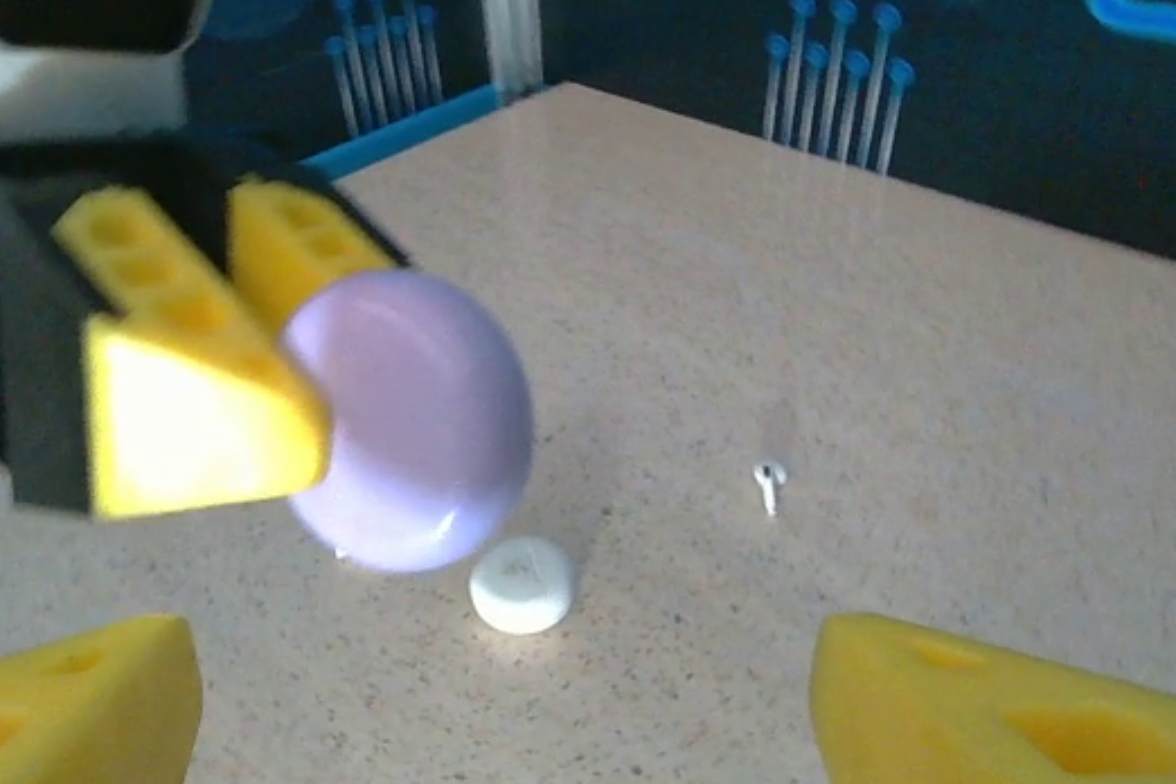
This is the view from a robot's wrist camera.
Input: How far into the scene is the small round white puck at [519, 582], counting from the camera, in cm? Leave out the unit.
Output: 40.1
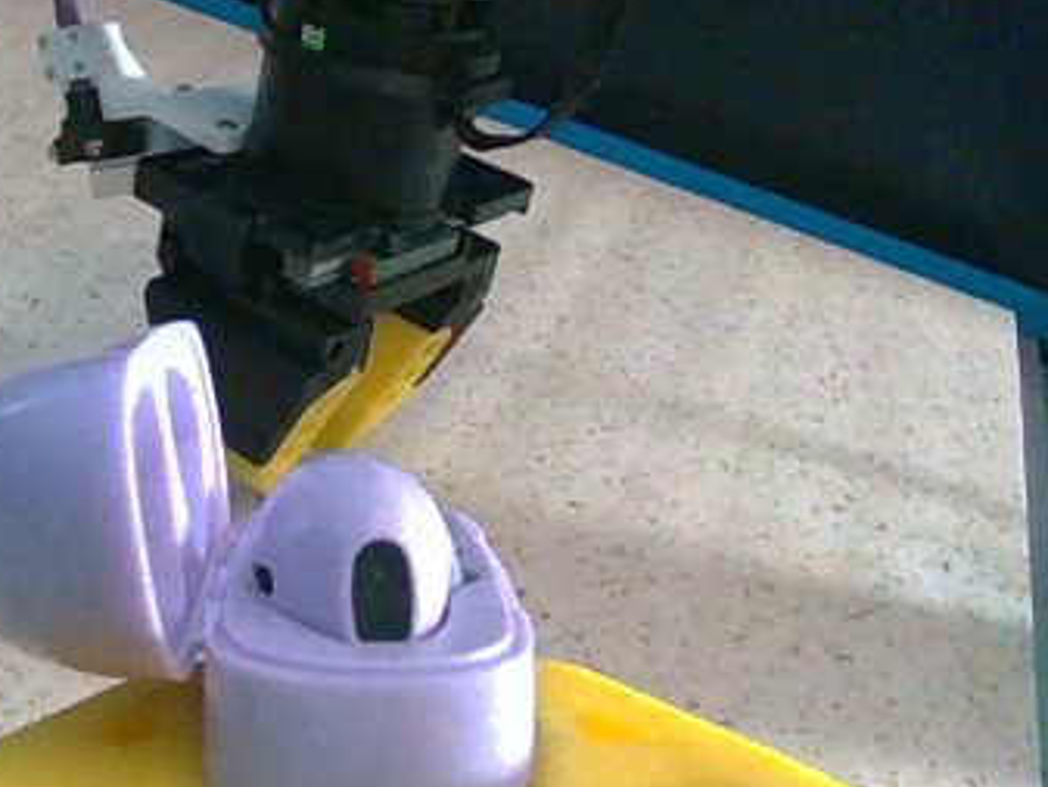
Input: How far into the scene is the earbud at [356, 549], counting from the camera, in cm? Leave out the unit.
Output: 7.0
